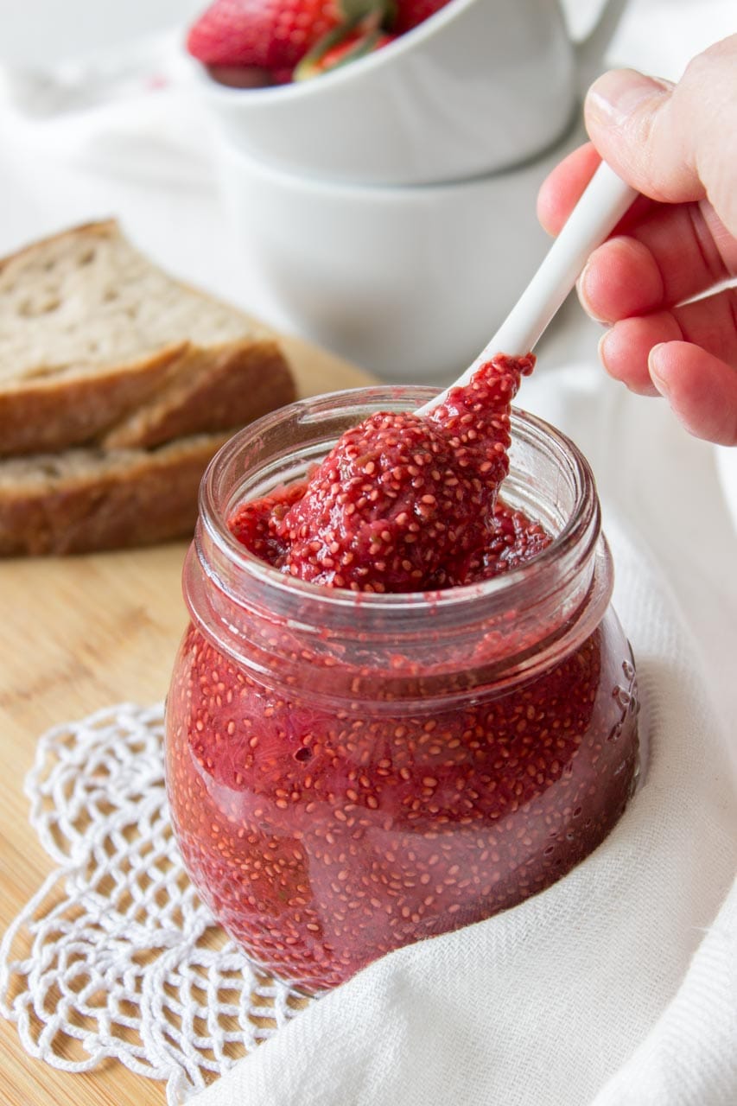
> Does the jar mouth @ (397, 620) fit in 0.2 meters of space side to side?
Yes.
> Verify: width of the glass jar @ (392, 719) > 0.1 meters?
No.
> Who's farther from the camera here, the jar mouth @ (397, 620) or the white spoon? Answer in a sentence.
I think the white spoon.
